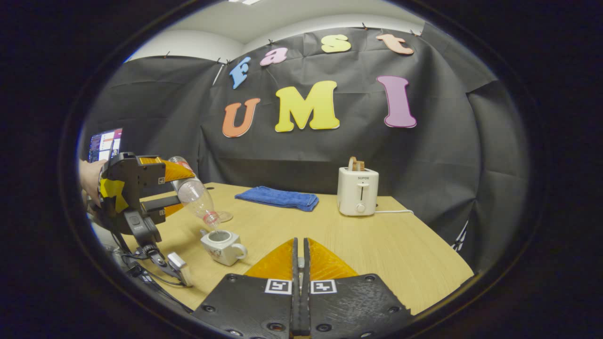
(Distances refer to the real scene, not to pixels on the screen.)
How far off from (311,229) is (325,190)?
1.128 ft

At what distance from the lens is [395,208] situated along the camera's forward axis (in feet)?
1.555

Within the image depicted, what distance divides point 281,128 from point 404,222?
2.402 ft

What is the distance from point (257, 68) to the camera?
781mm

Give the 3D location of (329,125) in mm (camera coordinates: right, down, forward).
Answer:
(120, -254, 645)

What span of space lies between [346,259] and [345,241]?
7.1 cm

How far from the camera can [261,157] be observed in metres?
0.790

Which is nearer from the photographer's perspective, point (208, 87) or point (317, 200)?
point (317, 200)

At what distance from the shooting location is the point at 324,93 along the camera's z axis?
0.632m

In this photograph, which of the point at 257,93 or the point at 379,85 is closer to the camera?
the point at 379,85

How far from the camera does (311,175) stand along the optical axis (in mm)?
711

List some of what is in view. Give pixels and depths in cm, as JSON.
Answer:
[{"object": "bottle", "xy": [195, 197], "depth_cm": 20.2}, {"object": "teapot", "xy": [222, 245], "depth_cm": 19.0}, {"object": "toaster", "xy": [357, 190], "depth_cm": 43.0}, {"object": "blue cloth", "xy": [278, 197], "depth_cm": 61.0}]

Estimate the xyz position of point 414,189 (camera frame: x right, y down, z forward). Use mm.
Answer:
(486, 80, 520)

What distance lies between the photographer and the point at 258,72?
78.0 cm

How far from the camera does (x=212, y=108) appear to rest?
90.9cm

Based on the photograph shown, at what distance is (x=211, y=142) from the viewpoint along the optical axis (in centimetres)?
90.2

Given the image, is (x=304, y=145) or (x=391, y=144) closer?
(x=391, y=144)

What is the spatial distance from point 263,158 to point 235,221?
1.529 feet
